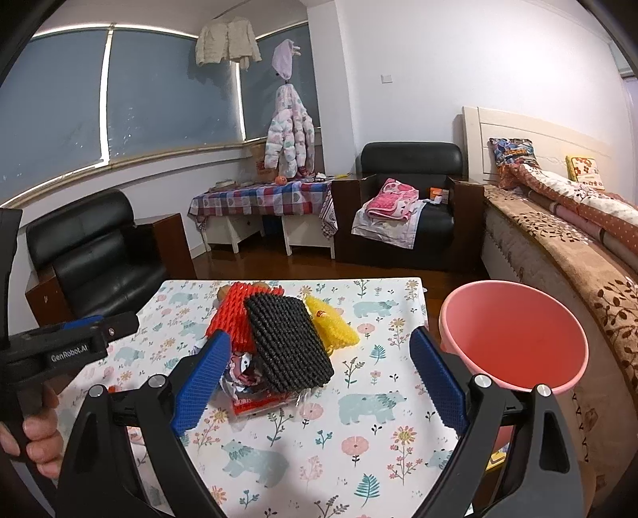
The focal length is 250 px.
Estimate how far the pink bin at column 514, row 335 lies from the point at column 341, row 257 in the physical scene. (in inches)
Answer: 53.3 inches
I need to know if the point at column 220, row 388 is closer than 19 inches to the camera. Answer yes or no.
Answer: Yes
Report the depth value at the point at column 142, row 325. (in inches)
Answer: 13.8 inches
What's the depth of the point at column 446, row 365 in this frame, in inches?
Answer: 2.9 inches
